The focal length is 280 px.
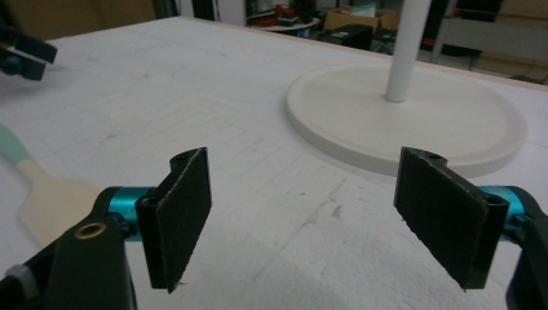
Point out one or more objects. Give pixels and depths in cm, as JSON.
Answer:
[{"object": "spatula blade", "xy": [49, 199], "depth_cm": 18.0}]

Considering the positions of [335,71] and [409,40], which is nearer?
[409,40]

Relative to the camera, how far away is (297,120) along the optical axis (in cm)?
23.7

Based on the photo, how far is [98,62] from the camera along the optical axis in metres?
0.404

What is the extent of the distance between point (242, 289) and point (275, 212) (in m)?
0.051

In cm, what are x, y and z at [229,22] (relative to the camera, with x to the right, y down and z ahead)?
(-35.4, -105.3, 223.4)

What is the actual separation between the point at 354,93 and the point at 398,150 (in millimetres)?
95

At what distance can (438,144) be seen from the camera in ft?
0.680

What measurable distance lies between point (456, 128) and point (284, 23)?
2708mm

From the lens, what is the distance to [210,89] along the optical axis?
0.317m

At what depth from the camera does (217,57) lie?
411mm

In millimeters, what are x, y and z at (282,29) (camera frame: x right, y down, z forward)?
(79, -1161, 2593)

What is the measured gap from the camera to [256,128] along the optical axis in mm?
249

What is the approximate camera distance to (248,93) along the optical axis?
0.307 meters

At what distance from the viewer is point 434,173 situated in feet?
0.272

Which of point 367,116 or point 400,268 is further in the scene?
point 367,116

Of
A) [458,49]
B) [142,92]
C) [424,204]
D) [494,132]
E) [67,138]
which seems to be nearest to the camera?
[424,204]

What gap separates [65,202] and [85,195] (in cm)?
1.2
